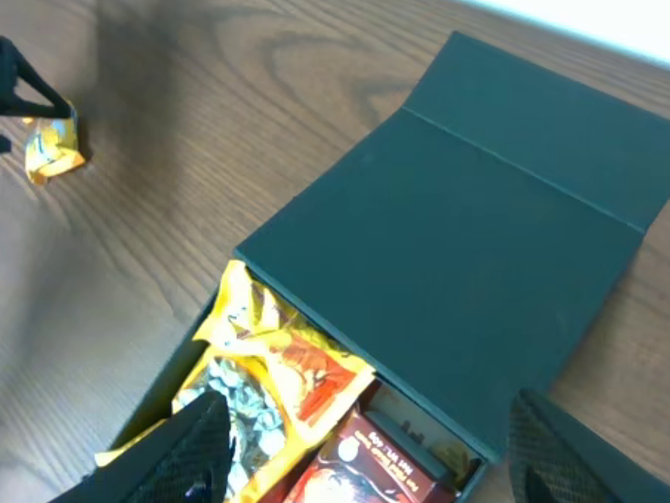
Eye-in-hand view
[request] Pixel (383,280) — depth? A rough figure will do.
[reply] Roughly 12 in
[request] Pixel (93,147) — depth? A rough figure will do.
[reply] Roughly 20 in
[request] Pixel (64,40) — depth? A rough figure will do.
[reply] Roughly 22 in
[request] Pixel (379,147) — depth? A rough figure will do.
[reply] Roughly 14 in
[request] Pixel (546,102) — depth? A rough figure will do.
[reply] Roughly 14 in
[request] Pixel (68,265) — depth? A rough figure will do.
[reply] Roughly 19 in
